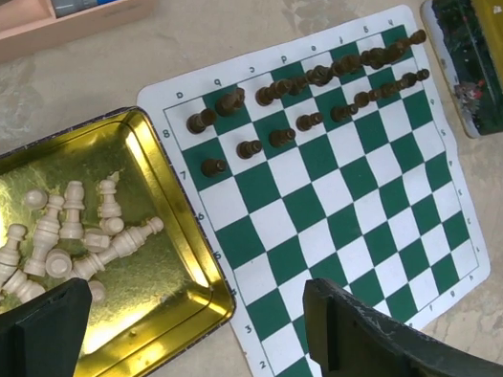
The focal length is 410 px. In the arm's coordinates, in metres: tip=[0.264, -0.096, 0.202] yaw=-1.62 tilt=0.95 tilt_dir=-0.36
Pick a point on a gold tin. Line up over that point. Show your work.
Gold tin: pixel (167, 304)
Going straight down, the gripper lands at: (117, 260)
Gap right in the image ≈ 0.042 m
Gap up in the image ≈ -0.036 m
Image right, in the arm's axes = (cos(yaw), sin(yaw)) = (cos(-1.62), sin(-1.62)) = (-0.049, -0.999)
Image up, in the arm's axes = (-sin(yaw), cos(yaw)) = (0.999, -0.049)
Move = gap right × image right + gap up × image up = 0.042 × (-0.049, -0.999) + (-0.036) × (0.999, -0.049) = (-0.038, -0.040) m
New position = tip + move = (0.264, -0.096) + (-0.038, -0.040) = (0.226, -0.136) m
Length of the move = √((-0.038)² + (-0.040)²) = 0.055 m
Lined up to begin with (within 0.02 m)? 0.055 ≥ 0.02, so no
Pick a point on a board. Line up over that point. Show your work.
Board: pixel (342, 209)
Going straight down, the gripper lands at: (117, 260)
Gap right in the image ≈ 0.218 m
Gap up in the image ≈ 0.049 m
Image right, in the arm's axes = (cos(yaw), sin(yaw)) = (cos(-1.62), sin(-1.62)) = (-0.049, -0.999)
Image up, in the arm's axes = (-sin(yaw), cos(yaw)) = (0.999, -0.049)
Move = gap right × image right + gap up × image up = 0.218 × (-0.049, -0.999) + 0.049 × (0.999, -0.049) = (0.038, -0.220) m
New position = tip + move = (0.264, -0.096) + (0.038, -0.220) = (0.302, -0.316) m
Length of the move = √(0.038² + (-0.220)²) = 0.223 m
Lined up to begin with (within 0.02 m)? 0.223 ≥ 0.02, so no
